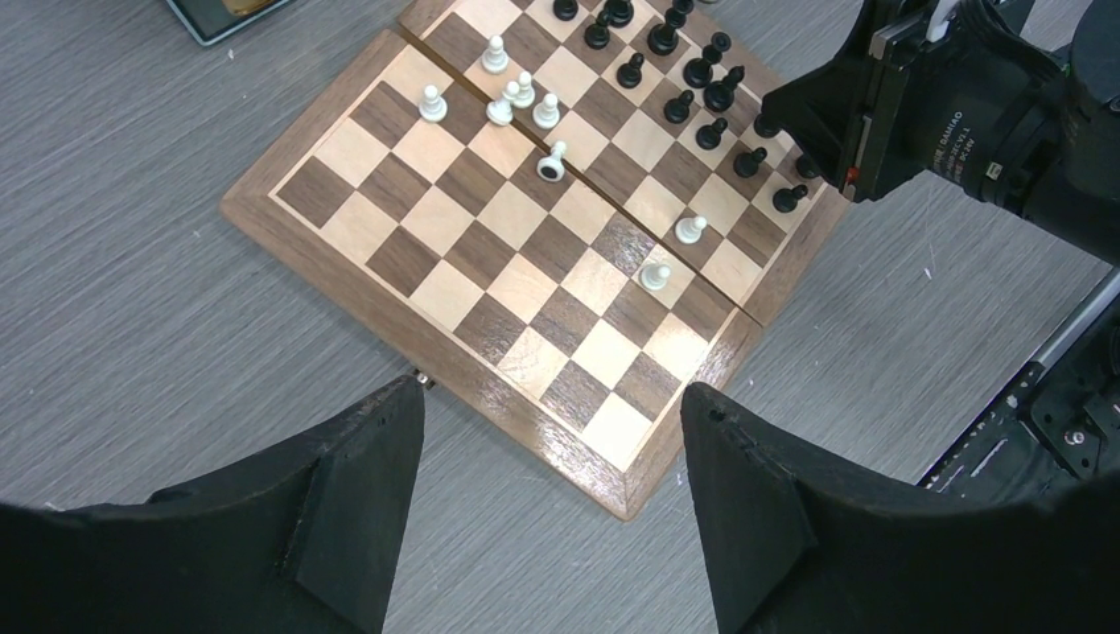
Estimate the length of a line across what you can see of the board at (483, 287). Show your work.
Physical span: about 14.3 cm
Endpoints: (420, 368), (572, 175)
Span in pixels = sqrt((572 - 420)^2 + (368 - 175)^2) = 246 px
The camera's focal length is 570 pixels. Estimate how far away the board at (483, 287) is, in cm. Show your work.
Distance from the camera = focal length * physical span / span in pixels = 570 * 14.3 / 246 = 33.1 cm
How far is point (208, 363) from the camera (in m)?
0.32
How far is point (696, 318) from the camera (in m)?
0.34
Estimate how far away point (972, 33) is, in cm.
22.7
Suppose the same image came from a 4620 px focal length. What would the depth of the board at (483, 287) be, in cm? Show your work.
Distance from the camera = focal length * physical span / span in pixels = 4620 * 14.3 / 246 = 268.6 cm
